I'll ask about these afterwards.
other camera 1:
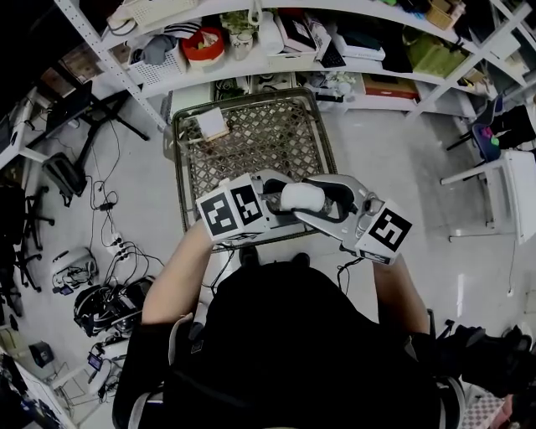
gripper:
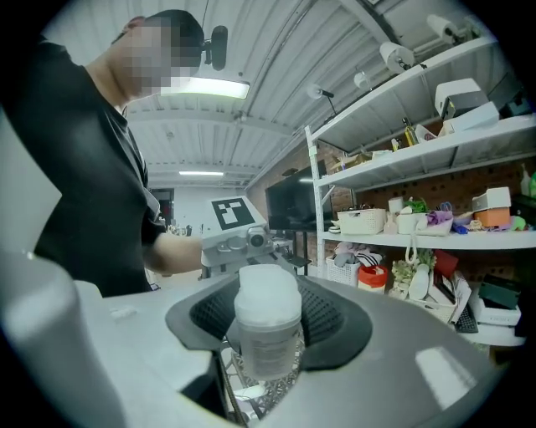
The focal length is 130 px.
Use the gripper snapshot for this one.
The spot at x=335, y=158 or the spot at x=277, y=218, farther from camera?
the spot at x=277, y=218
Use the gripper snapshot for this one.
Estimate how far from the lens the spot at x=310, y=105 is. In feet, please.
approximately 5.0 ft
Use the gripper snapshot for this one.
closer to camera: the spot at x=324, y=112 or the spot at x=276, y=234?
the spot at x=324, y=112
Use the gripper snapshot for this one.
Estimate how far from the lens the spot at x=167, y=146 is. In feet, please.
approximately 7.0 ft
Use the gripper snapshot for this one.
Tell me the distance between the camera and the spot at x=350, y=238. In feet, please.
approximately 2.3 ft
